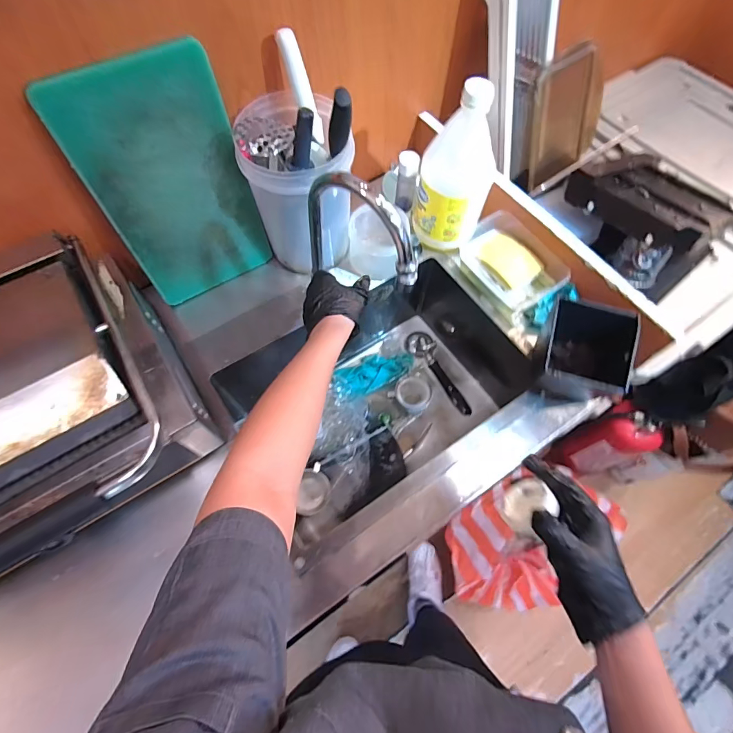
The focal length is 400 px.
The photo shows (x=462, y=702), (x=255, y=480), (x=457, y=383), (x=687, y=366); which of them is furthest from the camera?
(x=687, y=366)

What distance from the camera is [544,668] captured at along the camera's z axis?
42.05 inches

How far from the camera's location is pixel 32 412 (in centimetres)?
41.5

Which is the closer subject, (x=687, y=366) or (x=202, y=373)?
(x=202, y=373)

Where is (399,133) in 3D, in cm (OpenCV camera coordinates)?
(6.3, -44.6, 77.0)

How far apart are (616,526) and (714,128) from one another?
39.57 inches

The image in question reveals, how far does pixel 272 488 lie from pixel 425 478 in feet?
0.985

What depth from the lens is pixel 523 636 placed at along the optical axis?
110.0 cm

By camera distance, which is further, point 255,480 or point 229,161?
point 229,161

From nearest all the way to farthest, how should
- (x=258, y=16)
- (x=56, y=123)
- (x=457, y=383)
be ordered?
(x=56, y=123) < (x=258, y=16) < (x=457, y=383)

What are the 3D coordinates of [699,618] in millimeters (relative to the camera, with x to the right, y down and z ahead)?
(950, 718, 1147)

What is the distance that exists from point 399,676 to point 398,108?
0.820m

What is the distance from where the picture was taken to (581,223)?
75.5 cm

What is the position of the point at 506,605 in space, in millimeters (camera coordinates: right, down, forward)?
(357, 610, 1026)

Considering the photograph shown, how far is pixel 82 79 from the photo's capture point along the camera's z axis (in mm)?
427

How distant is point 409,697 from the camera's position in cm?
25.7

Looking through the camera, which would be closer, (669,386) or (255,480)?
(255,480)

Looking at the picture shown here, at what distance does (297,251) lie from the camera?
679 millimetres

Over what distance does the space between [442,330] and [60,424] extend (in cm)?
70.3

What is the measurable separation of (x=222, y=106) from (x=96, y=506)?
494 millimetres

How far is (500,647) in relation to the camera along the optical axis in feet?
3.618

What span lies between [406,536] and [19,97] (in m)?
0.671

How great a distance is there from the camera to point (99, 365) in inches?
17.13
